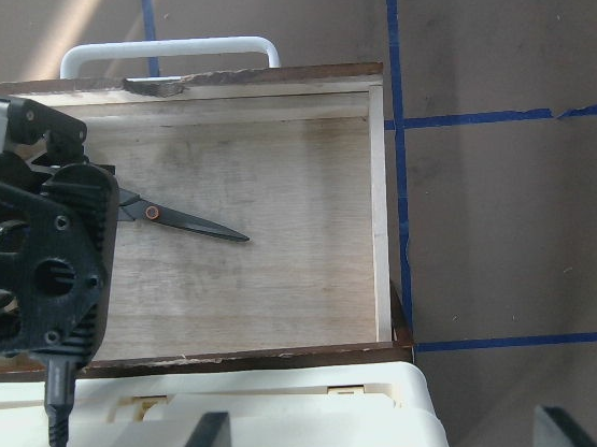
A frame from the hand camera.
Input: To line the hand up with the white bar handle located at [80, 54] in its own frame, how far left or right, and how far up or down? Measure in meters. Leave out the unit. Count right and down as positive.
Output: (-0.207, -0.171)
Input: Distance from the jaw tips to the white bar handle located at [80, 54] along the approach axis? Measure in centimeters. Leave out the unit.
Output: 22.3
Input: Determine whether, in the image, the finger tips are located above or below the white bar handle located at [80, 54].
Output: below
